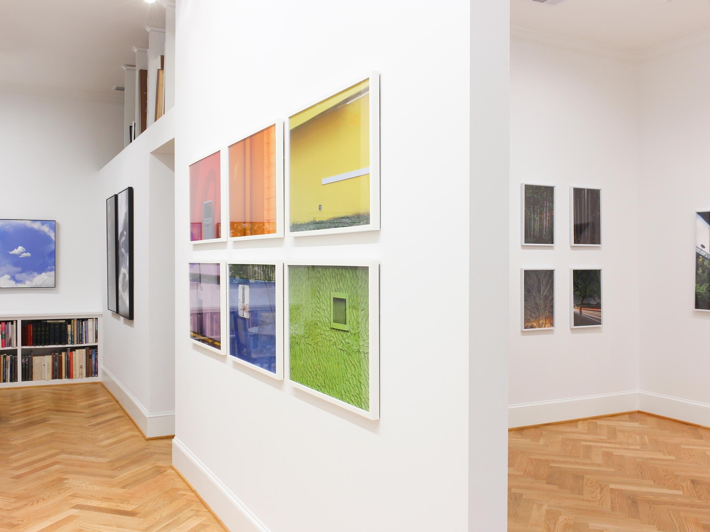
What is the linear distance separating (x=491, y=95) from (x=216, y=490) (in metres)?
2.69

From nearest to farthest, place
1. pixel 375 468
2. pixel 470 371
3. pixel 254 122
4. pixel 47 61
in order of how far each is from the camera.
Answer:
1. pixel 470 371
2. pixel 375 468
3. pixel 254 122
4. pixel 47 61

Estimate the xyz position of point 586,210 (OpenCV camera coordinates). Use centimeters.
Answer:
(208, -50, 496)

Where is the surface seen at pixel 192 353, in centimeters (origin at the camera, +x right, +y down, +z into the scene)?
(-106, 57, 366)

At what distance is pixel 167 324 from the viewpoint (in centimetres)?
478

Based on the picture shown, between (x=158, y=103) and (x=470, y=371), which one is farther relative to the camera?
(x=158, y=103)

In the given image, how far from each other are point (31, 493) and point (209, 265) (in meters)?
1.88

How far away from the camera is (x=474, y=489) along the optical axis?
1.49 meters

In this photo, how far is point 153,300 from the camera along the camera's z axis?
4.73 meters

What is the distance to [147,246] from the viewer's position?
4761 mm

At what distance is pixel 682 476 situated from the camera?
3.64m

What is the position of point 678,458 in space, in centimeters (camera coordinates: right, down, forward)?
(234, 140, 397)

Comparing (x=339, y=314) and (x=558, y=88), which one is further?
(x=558, y=88)

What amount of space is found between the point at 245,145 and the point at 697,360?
4.32m

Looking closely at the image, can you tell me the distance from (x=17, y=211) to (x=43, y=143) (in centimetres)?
91

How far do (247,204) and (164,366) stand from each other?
254 centimetres

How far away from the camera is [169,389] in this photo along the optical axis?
4.78 m

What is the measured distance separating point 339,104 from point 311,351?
37.3 inches

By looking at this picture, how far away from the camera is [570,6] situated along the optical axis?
14.0 feet

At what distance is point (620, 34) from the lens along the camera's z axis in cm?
480

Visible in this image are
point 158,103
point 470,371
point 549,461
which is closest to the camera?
point 470,371

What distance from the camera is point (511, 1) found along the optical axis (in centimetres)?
416
